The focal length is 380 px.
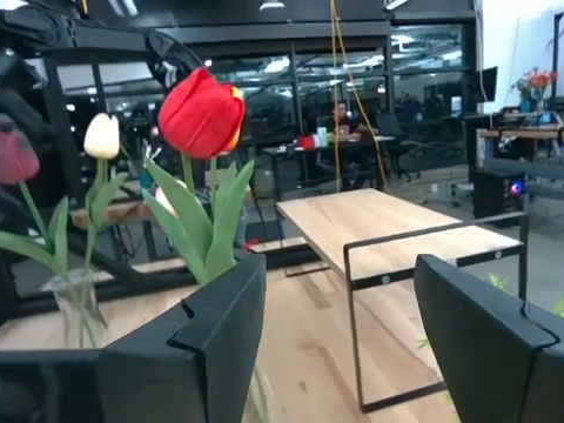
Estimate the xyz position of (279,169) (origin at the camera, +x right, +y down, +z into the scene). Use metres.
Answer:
(-0.021, -0.415, 3.806)

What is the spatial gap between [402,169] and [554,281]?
2743 mm

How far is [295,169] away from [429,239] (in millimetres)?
3444

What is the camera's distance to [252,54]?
4.679 meters

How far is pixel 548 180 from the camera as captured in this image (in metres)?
3.001

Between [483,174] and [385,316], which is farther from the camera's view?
[483,174]

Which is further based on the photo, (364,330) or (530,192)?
(530,192)

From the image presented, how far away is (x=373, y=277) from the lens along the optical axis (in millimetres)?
357

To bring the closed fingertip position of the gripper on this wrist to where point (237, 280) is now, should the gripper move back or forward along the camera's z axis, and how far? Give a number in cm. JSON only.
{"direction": "back", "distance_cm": 2.1}

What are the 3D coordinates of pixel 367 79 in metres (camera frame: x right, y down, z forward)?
(1.098, -1.699, 4.807)

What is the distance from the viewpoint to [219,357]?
6.9cm

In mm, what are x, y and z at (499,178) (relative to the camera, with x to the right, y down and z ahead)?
(1858, -286, 3099)

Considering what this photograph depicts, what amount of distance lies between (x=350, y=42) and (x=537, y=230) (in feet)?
10.290

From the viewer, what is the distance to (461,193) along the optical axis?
3951mm

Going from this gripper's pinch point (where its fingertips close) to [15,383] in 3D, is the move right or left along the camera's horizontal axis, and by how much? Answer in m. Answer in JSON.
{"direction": "left", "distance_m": 0.043}

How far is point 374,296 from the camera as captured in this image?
2.038 ft

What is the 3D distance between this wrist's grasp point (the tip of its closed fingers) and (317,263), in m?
0.689

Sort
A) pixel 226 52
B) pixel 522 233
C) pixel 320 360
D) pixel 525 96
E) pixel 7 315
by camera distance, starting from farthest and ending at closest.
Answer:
pixel 226 52, pixel 525 96, pixel 7 315, pixel 320 360, pixel 522 233

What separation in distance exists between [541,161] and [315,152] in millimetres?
2004

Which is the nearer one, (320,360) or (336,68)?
(320,360)

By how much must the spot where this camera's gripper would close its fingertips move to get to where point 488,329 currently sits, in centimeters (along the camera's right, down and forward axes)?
(1.8, 0.4, -4.1)

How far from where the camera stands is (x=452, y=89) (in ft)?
15.951

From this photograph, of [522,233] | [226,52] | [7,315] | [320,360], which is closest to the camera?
[522,233]

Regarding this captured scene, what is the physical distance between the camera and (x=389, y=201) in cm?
63.4

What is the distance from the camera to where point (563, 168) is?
2.807 m

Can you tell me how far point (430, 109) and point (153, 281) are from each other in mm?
4751

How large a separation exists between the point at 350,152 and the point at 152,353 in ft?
12.901
